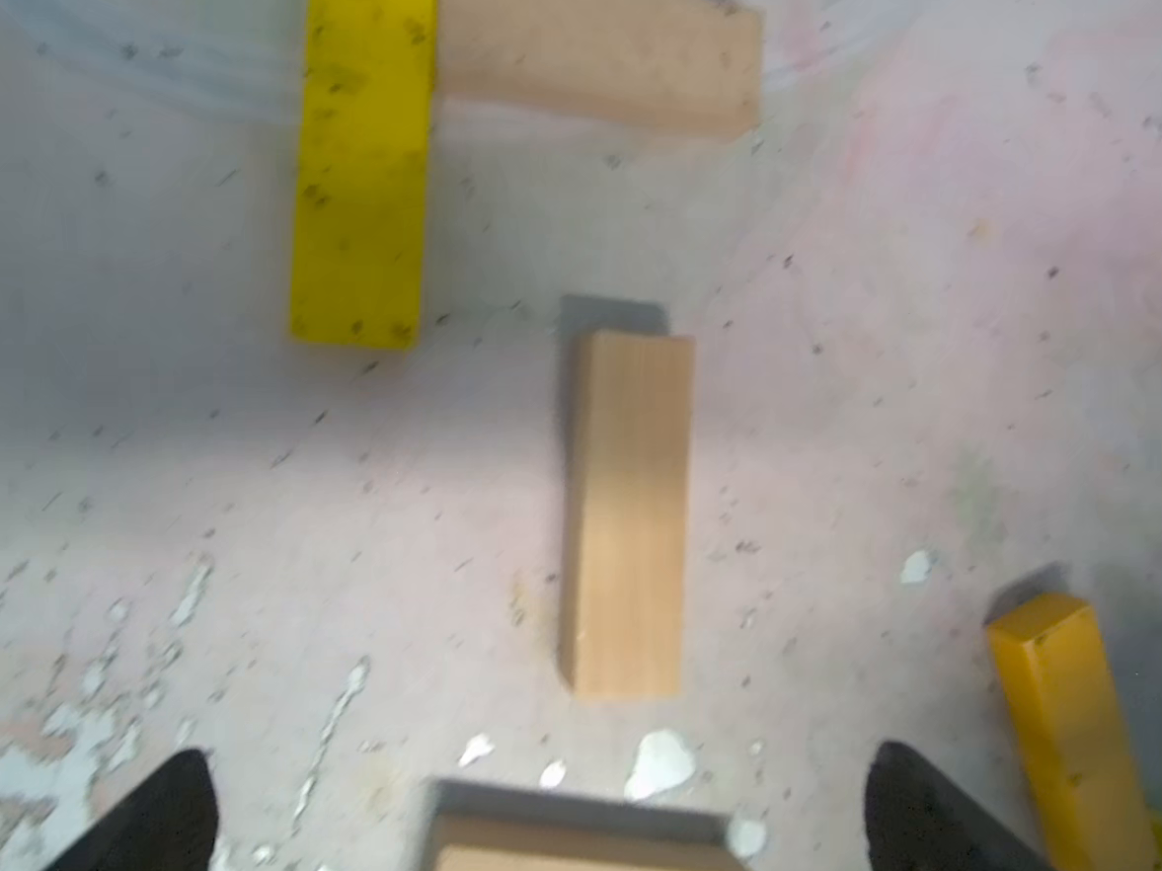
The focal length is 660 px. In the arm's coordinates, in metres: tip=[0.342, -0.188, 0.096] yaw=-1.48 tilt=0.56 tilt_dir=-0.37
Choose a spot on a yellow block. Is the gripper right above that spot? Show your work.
Yellow block: pixel (360, 141)
Where the gripper would land: (455, 591)
Gap right in the image ≈ -0.025 m
Gap up in the image ≈ 0.105 m
Image right, in the arm's axes = (cos(yaw), sin(yaw)) = (cos(-1.48), sin(-1.48)) = (0.091, -0.996)
Image up, in the arm's axes = (-sin(yaw), cos(yaw)) = (0.996, 0.091)
Move = gap right × image right + gap up × image up = -0.025 × (0.091, -0.996) + 0.105 × (0.996, 0.091) = (0.102, 0.034) m
Target = tip + move = (0.342, -0.188) + (0.102, 0.034) = (0.444, -0.154) m
Length of the move = √(0.102² + 0.034²) = 0.108 m
Lined up (within 0.02 m)? 0.108 ≥ 0.02, so no
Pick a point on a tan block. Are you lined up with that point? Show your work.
Tan block: pixel (597, 42)
Where the gripper would land: (455, 591)
Gap right in the image ≈ 0.035 m
Gap up in the image ≈ 0.133 m
Image right, in the arm's axes = (cos(yaw), sin(yaw)) = (cos(-1.48), sin(-1.48)) = (0.091, -0.996)
Image up, in the arm's axes = (-sin(yaw), cos(yaw)) = (0.996, 0.091)
Move = gap right × image right + gap up × image up = 0.035 × (0.091, -0.996) + 0.133 × (0.996, 0.091) = (0.136, -0.023) m
Target = tip + move = (0.342, -0.188) + (0.136, -0.023) = (0.478, -0.211) m
Length of the move = √(0.136² + (-0.023)²) = 0.138 m
Lined up (within 0.02 m)? 0.138 ≥ 0.02, so no
